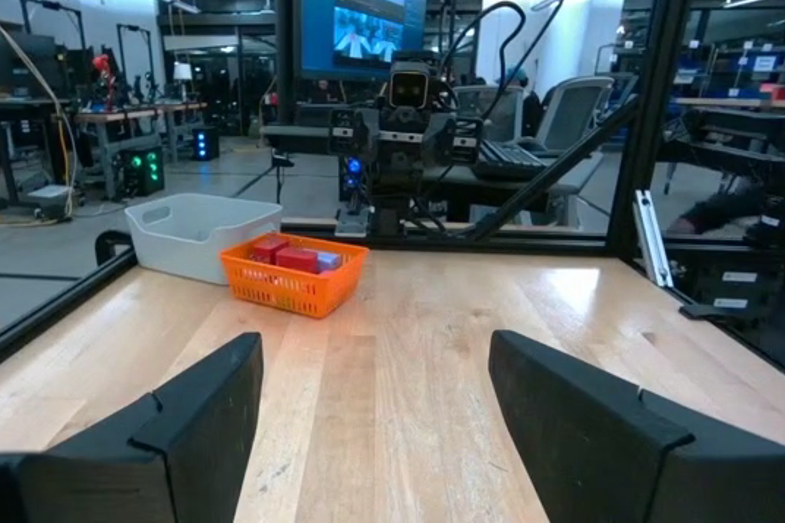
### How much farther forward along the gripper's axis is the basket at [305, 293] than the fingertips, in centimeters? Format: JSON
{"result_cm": 38.1}

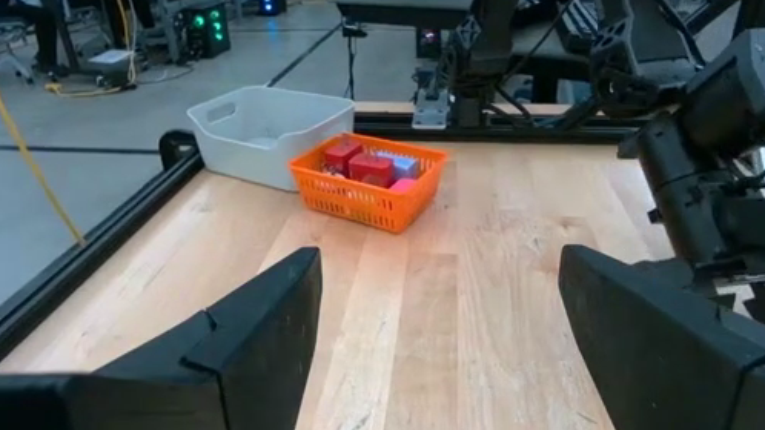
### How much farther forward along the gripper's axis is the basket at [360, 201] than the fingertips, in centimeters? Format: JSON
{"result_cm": 38.4}

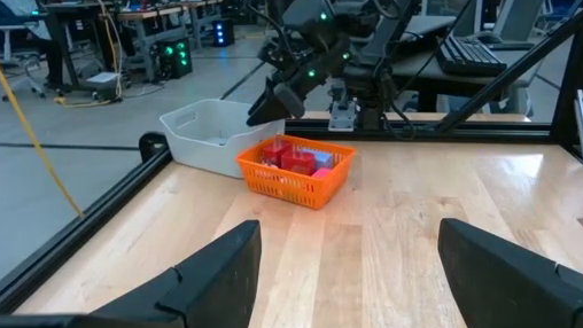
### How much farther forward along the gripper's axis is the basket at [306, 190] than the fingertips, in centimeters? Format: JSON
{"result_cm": 37.3}

